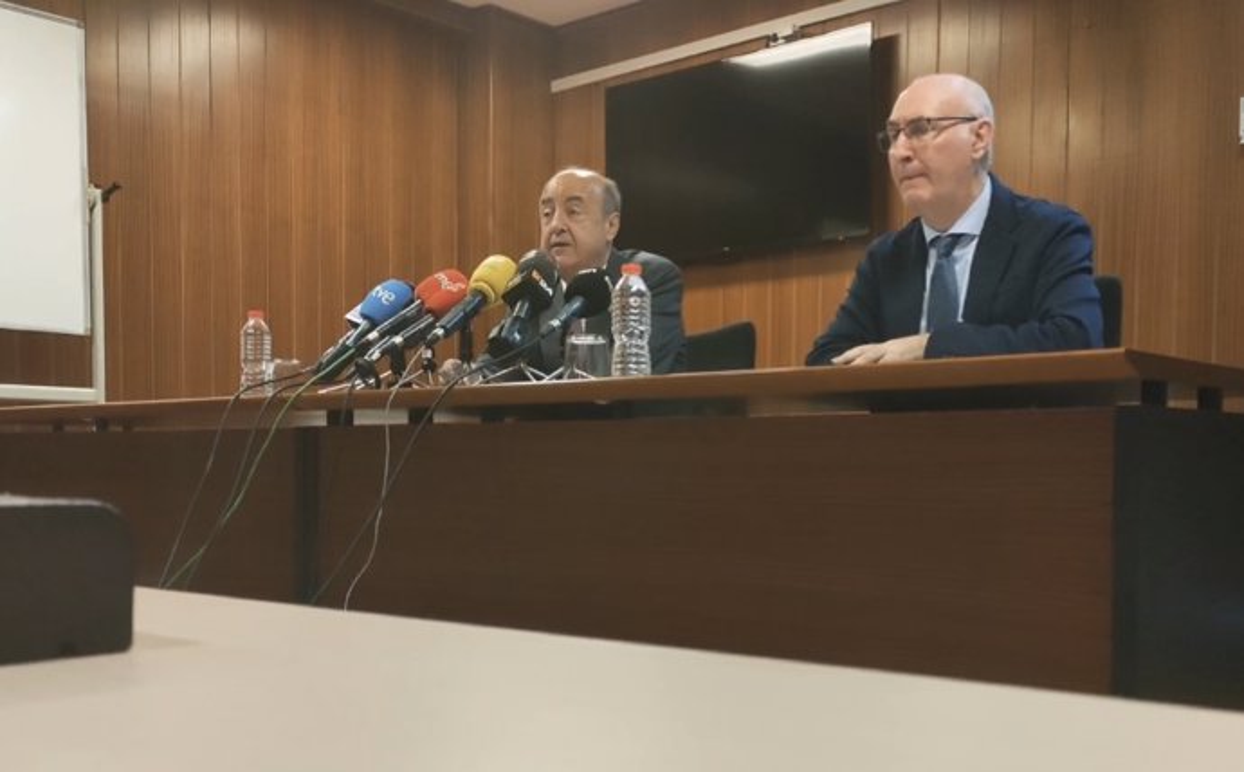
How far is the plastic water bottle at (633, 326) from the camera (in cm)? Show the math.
Opposite edges: (630, 262), (631, 376)
Actual size across the line of sight ≈ 21.1 cm
Size in the image = √((631 - 630)² + (376 - 262)²) = 114 px
Focal length ≈ 1170 px
Depth = focal length · actual size / size in the image = 1170 · 21.1 / 114 = 216.6 cm
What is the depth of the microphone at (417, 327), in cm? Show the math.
Opposite edges: (454, 268), (366, 380)
Actual size across the line of sight ≈ 21.4 cm
Size in the image = √((454 - 366)² + (380 - 268)²) = 142 px
Depth = focal length · actual size / size in the image = 1170 · 21.4 / 142 = 176.3 cm
